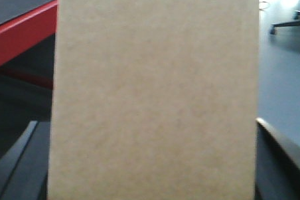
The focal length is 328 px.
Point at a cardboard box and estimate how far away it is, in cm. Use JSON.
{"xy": [155, 56], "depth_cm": 8.0}
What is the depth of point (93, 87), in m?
0.080
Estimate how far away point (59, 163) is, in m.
0.078
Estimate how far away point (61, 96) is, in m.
0.079
